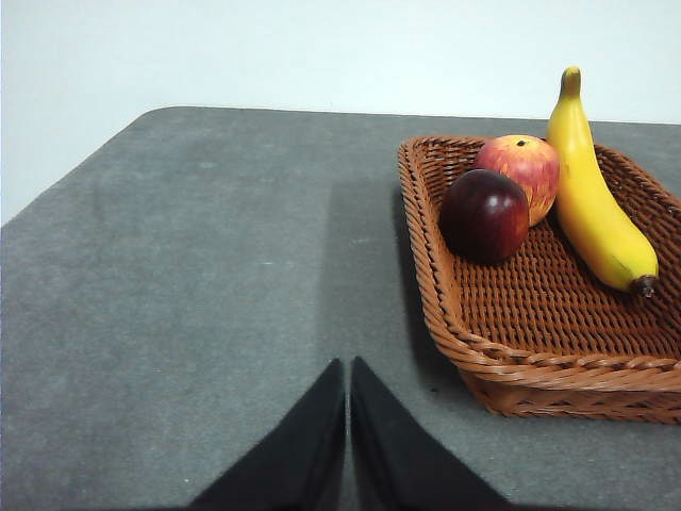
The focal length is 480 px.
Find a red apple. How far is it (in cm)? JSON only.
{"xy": [521, 157], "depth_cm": 36.9}
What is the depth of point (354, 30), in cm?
63.9
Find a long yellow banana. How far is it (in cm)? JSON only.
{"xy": [599, 229], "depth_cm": 33.8}
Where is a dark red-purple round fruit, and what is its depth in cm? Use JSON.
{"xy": [485, 210], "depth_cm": 32.9}
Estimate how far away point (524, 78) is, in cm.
67.5
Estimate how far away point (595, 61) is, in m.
0.664
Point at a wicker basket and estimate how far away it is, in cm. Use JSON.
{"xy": [543, 341], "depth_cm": 29.2}
